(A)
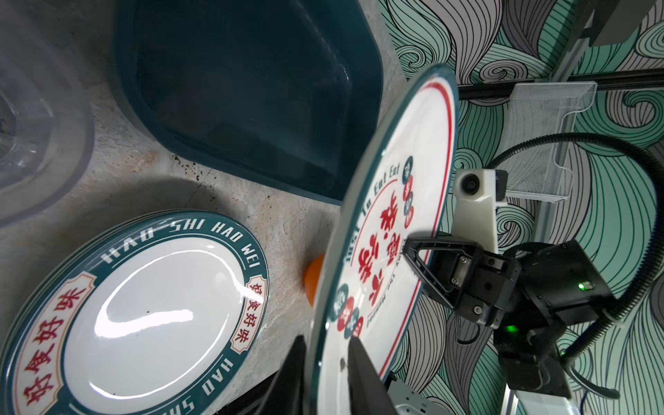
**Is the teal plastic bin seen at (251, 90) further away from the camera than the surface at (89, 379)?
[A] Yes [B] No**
A

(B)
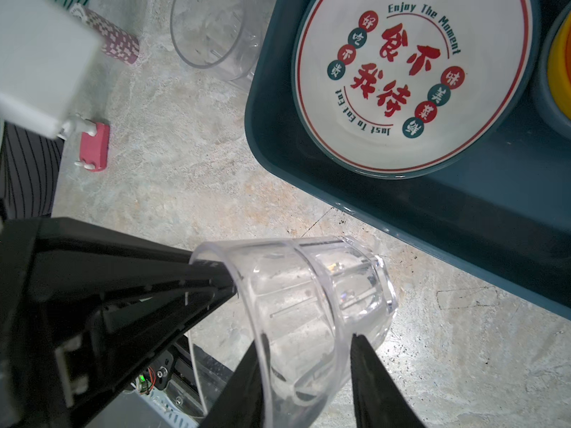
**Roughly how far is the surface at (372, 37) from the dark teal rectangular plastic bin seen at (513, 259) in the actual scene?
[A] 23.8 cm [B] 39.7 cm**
A

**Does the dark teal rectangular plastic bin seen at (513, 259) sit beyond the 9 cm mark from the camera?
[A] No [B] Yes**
B

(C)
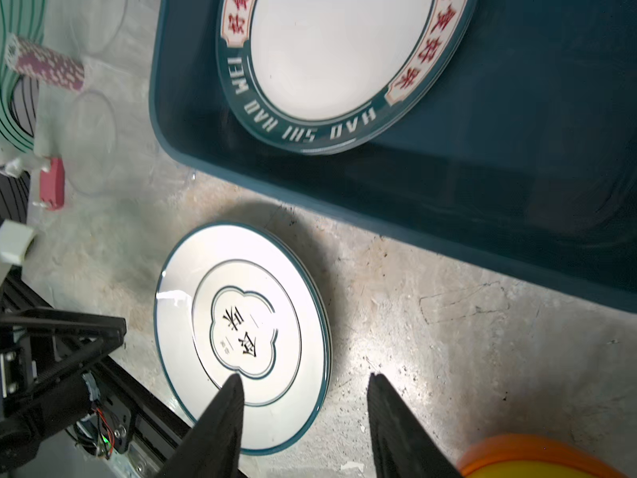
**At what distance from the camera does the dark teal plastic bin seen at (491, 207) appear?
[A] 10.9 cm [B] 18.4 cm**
B

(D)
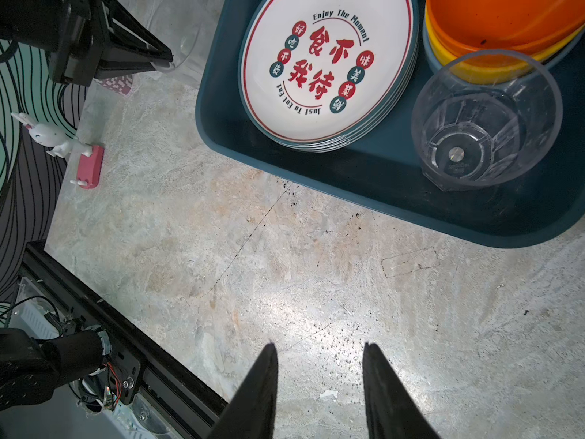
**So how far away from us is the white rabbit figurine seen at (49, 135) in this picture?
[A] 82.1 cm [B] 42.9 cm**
B

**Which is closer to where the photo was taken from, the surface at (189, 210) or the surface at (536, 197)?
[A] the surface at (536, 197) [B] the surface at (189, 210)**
A

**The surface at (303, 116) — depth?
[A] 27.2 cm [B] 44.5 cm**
A

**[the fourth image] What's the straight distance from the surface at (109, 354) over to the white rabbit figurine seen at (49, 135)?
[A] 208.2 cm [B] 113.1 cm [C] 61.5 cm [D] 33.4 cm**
D

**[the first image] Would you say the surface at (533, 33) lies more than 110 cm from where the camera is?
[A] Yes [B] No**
B

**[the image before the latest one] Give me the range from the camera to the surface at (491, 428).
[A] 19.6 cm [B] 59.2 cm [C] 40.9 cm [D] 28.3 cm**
A

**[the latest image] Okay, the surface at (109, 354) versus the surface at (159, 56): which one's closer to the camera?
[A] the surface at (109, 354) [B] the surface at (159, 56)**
B

